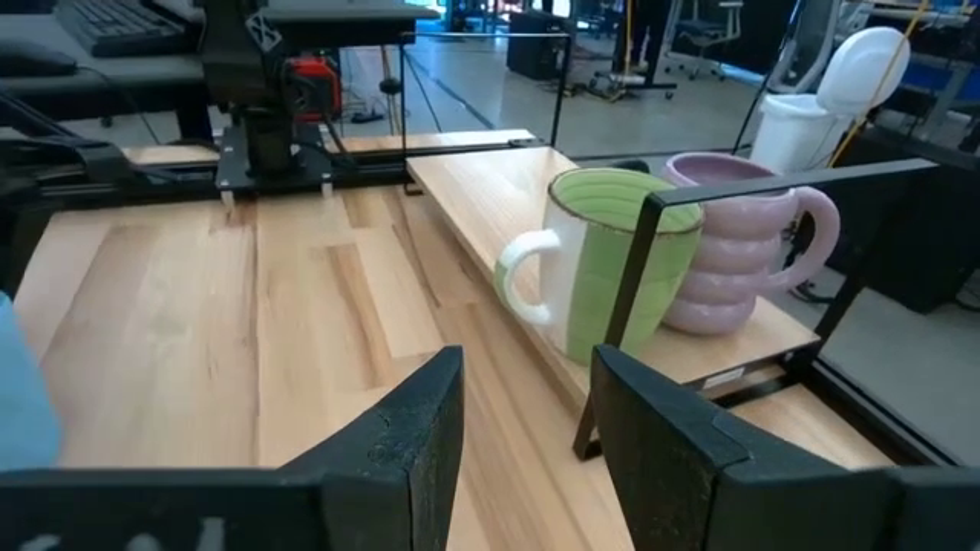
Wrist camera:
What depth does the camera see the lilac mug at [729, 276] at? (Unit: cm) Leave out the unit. 31.4
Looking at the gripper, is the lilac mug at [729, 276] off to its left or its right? right
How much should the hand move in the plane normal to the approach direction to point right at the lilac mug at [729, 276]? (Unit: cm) right: 14.4, down: 5.4
